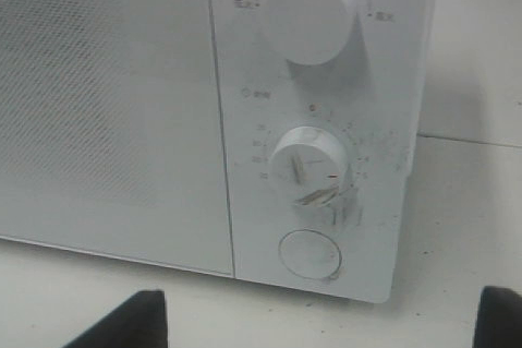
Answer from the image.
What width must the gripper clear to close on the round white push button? Approx. 1.4 inches.
